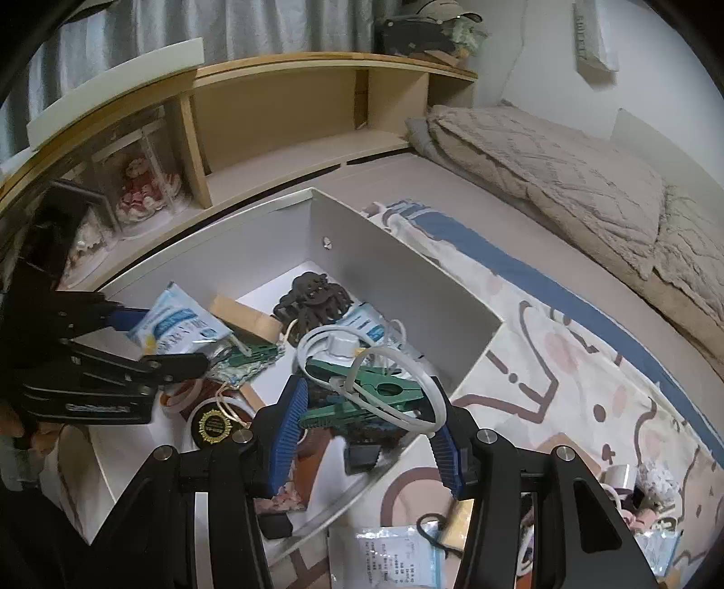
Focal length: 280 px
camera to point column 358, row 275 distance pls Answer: 13.0in
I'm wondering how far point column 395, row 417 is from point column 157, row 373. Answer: 5.2in
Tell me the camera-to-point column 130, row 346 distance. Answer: 9.2in
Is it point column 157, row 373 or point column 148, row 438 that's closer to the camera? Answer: point column 157, row 373
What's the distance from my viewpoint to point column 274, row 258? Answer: 13.3in
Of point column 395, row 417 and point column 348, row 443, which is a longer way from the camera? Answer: point column 348, row 443
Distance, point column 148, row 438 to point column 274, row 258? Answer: 10.4in
